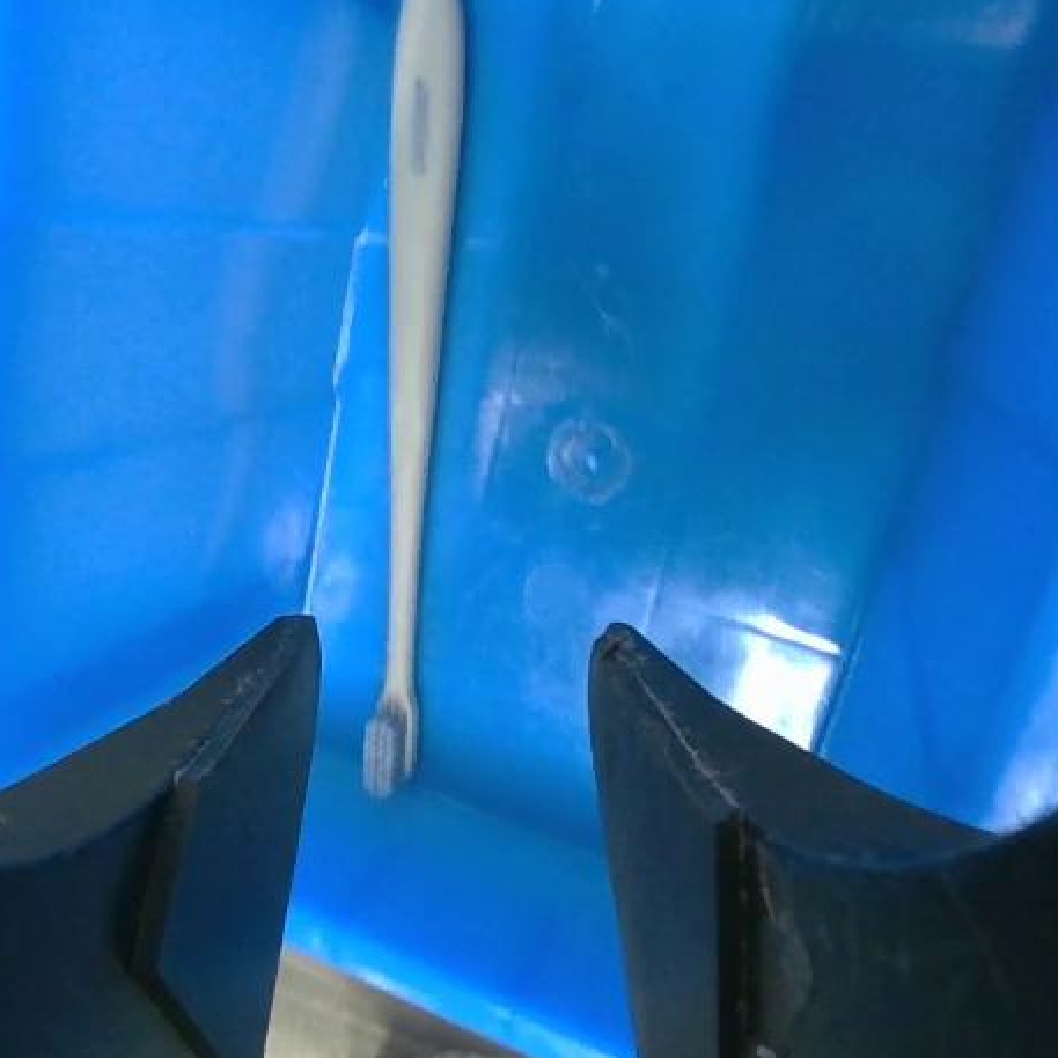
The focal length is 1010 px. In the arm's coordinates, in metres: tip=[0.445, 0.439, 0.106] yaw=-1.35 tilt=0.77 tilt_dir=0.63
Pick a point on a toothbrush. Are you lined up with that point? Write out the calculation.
Toothbrush: pixel (417, 376)
Where the gripper would land if lowered straight down: (580, 546)
Error right in the image ≈ -0.036 m
Error up in the image ≈ 0.037 m
Image right, in the arm's axes = (cos(yaw), sin(yaw)) = (cos(-1.35), sin(-1.35)) = (0.219, -0.976)
Image up, in the arm's axes = (-sin(yaw), cos(yaw)) = (0.976, 0.219)
Move = error right · image right + error up · image up = -0.036 · (0.219, -0.976) + 0.037 · (0.976, 0.219) = (0.028, 0.043) m
Goal = tip + move = (0.445, 0.439) + (0.028, 0.043) = (0.473, 0.482) m
Length of the move = √(0.028² + 0.043²) = 0.051 m
Lined up (within 0.02 m)? 0.051 ≥ 0.02, so no
